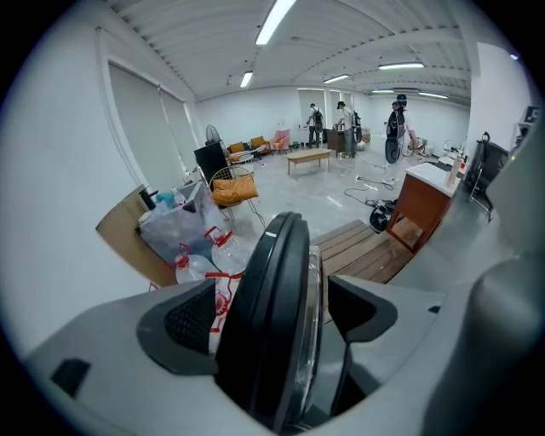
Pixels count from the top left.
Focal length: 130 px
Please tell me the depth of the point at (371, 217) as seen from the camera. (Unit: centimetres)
~131.0 cm

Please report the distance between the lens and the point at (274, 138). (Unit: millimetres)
~4594 mm

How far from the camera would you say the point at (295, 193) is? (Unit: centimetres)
~220.9 cm

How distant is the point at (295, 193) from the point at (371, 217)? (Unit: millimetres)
~1252 mm

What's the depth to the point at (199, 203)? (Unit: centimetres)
~84.8 cm

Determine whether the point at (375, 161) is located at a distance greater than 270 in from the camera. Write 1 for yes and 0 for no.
0

